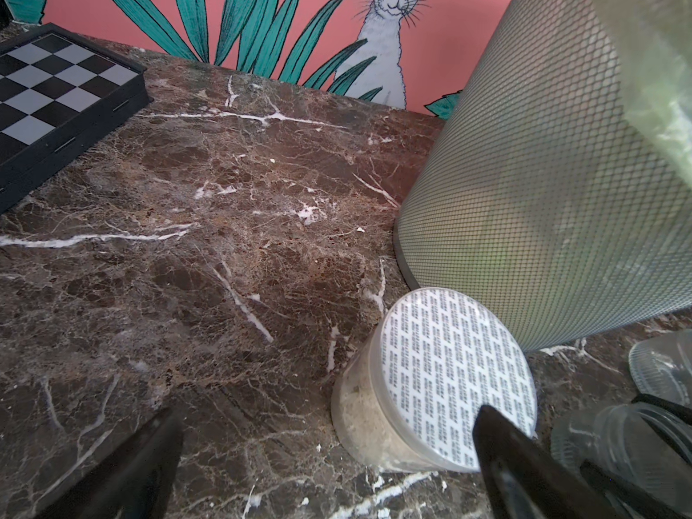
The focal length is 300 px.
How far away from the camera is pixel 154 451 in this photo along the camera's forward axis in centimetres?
7.9

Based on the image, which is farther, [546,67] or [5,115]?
[5,115]

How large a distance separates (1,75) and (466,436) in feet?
1.558

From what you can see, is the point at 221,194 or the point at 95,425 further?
the point at 221,194

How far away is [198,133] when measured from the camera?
1.152 ft

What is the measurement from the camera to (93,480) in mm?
63

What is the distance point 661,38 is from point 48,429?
37.2cm

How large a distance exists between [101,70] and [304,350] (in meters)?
0.358

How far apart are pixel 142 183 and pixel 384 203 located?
275mm

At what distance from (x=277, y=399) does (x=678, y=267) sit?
0.891 ft

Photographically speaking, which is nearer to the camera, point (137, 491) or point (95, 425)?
point (137, 491)

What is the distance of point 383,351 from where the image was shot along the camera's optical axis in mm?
150

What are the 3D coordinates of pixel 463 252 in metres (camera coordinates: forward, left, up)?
(0.255, -0.096, 0.006)

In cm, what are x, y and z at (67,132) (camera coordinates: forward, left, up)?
(26.3, 26.7, 11.4)

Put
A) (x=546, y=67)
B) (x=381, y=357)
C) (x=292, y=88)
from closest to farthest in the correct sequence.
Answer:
1. (x=381, y=357)
2. (x=546, y=67)
3. (x=292, y=88)

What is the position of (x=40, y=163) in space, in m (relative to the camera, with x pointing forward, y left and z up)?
(0.250, 0.279, 0.082)

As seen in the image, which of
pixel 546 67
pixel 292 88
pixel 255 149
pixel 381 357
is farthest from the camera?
pixel 292 88

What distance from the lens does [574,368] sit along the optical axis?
33.9 centimetres

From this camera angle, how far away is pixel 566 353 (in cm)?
34.7

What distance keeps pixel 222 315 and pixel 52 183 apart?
0.681ft

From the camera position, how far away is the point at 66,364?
0.202 meters

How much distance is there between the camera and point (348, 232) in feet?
1.121

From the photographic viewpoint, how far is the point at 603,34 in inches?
5.61
